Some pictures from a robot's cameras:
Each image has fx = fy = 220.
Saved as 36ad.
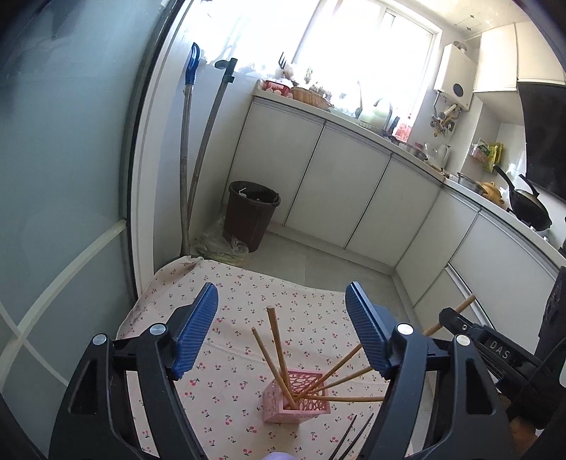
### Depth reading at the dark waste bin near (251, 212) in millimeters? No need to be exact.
about 967 millimeters

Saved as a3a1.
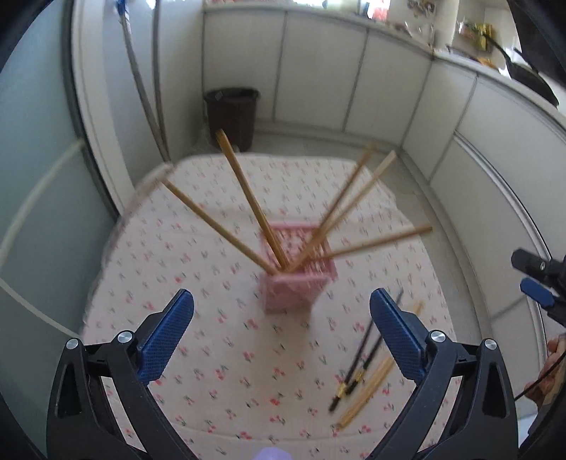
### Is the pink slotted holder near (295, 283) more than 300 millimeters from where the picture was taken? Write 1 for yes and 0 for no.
0

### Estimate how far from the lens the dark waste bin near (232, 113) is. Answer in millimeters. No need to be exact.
about 808 millimeters

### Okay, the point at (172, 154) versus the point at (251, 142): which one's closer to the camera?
the point at (172, 154)

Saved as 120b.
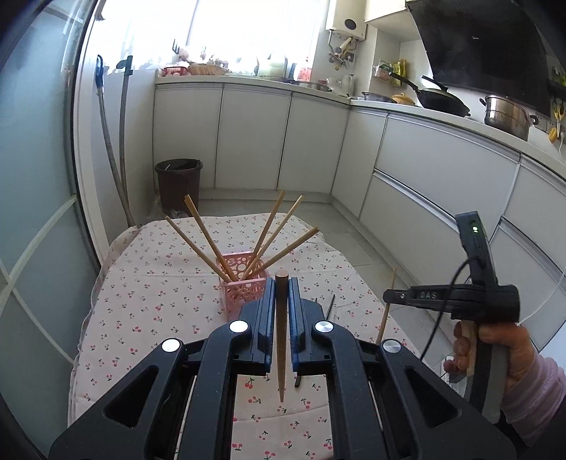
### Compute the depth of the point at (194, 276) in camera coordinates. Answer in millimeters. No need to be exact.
about 434 millimeters

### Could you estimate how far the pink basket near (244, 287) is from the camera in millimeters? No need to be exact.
about 318 millimeters

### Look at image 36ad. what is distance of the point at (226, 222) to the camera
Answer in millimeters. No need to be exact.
about 1043 millimeters

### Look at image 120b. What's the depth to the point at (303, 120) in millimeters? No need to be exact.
about 1210 millimeters

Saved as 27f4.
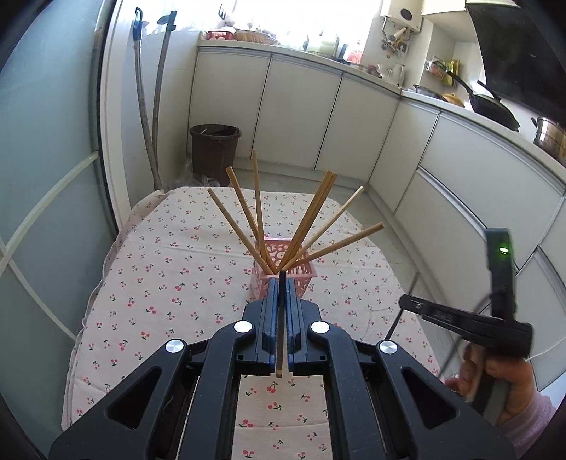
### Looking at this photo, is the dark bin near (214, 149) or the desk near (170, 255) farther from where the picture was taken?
the dark bin

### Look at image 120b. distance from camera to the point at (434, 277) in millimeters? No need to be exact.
about 716 millimeters

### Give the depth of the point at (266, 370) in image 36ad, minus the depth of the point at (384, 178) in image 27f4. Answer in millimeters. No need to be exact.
-872 millimeters

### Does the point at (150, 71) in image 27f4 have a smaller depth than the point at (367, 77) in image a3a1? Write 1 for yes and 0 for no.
1

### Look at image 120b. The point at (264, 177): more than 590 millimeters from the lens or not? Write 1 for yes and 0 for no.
1

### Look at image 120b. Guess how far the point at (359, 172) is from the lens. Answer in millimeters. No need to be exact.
about 1208 millimeters

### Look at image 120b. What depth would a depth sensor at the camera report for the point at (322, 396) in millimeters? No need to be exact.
about 256 millimeters

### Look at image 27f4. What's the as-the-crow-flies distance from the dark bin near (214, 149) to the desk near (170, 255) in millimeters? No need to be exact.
about 692 millimeters

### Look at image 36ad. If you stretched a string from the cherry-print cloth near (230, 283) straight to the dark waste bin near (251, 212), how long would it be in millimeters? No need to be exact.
about 491 millimeters

